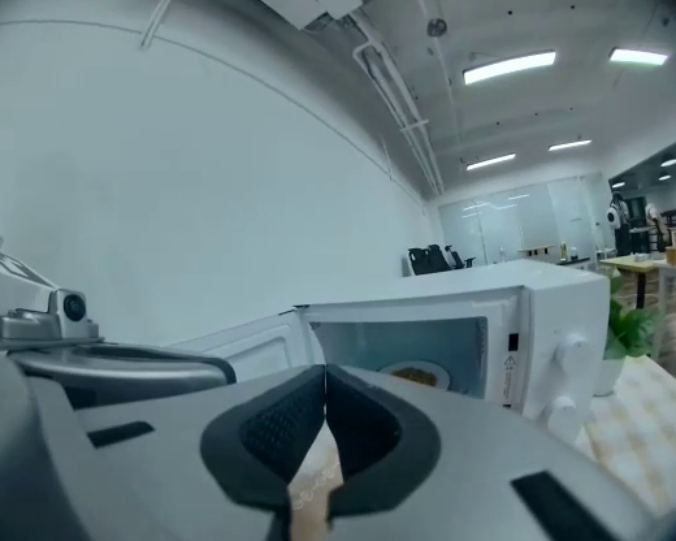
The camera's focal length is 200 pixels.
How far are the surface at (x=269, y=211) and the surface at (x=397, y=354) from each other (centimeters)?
69.4cm
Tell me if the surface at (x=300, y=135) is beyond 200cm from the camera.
no
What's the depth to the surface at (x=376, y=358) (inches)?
20.3in
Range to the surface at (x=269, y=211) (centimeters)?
76.1cm
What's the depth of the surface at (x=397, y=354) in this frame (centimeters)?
49.2cm
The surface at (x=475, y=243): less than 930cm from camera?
yes
